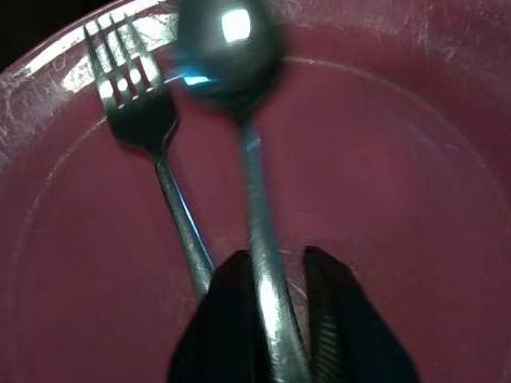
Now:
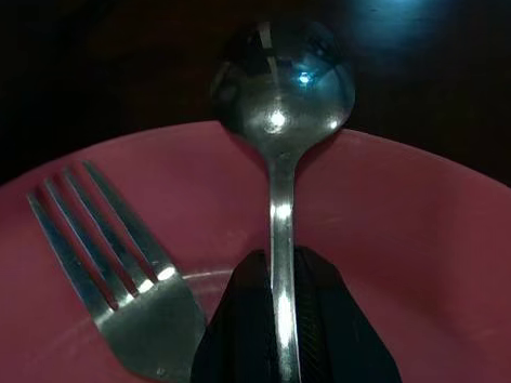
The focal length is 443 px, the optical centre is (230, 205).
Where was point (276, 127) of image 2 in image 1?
out of view
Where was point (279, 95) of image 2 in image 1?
out of view
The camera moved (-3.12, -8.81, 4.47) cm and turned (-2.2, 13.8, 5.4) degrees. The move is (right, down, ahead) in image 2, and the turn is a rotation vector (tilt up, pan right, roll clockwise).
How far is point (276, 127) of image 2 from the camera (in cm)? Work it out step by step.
Match in image 1: out of view, so can't triangulate
Depth ≈ 10.8 cm
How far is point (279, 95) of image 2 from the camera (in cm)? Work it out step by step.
Match in image 1: out of view, so can't triangulate
Depth ≈ 11.2 cm
